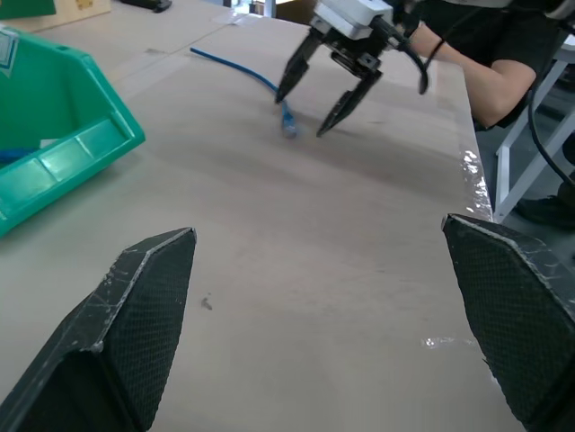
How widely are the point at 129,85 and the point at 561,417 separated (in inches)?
16.79

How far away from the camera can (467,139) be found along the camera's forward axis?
0.38 metres

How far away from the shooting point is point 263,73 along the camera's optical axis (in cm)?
44.7

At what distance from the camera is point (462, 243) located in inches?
3.57

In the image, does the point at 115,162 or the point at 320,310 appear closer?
the point at 320,310

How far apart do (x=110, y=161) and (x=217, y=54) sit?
29.4 centimetres

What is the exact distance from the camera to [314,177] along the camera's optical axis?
29.0 centimetres

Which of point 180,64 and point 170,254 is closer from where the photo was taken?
point 170,254

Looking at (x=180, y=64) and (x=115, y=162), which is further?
(x=180, y=64)

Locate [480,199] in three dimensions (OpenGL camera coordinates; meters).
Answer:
(0.164, 0.015, -0.301)

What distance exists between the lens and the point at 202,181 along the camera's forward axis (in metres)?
0.27

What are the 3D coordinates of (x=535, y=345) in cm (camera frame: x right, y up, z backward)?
(4.5, -2.3, -6.4)

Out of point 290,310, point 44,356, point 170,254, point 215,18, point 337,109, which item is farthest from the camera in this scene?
point 215,18

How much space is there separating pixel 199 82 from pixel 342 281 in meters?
0.30

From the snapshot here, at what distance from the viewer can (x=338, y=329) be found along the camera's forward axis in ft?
0.63

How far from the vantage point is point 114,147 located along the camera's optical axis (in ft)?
0.82

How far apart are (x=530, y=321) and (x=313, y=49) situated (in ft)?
1.00

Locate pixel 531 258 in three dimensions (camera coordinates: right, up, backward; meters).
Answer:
(0.047, -0.008, -0.068)

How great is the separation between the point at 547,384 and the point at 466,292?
0.096ft

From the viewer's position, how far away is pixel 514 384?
6.9cm

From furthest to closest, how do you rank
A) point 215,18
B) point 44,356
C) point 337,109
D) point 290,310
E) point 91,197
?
point 215,18 > point 337,109 > point 91,197 > point 290,310 > point 44,356

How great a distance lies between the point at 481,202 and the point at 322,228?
15.0cm

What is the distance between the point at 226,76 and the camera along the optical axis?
42.9cm
